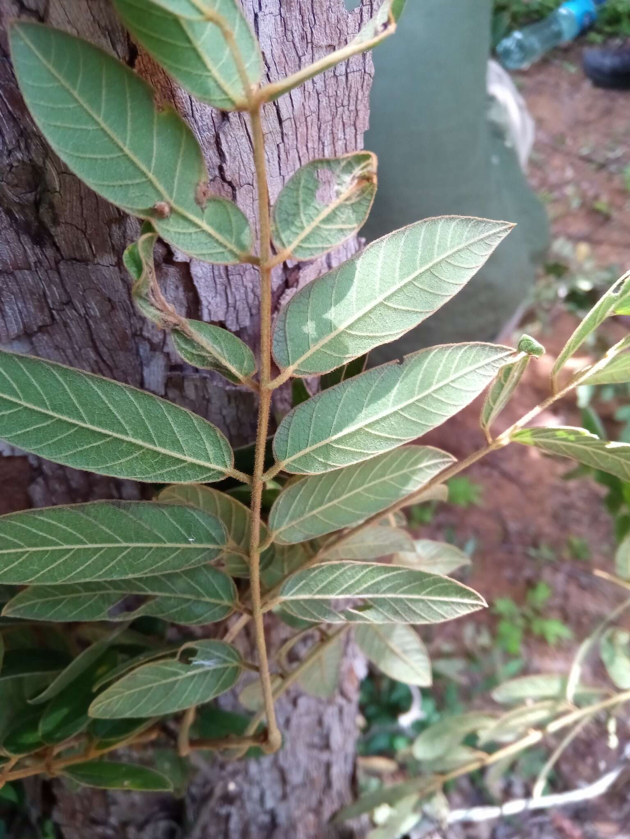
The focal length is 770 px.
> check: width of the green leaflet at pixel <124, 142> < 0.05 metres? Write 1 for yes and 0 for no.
1
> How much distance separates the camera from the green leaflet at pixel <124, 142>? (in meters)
approximately 0.194 metres
